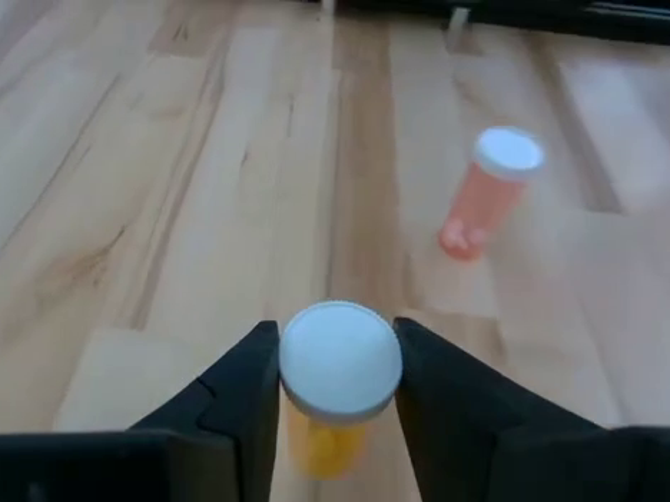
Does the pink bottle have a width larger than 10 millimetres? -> Yes
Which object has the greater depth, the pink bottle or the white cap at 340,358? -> The pink bottle
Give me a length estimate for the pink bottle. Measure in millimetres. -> 64 millimetres
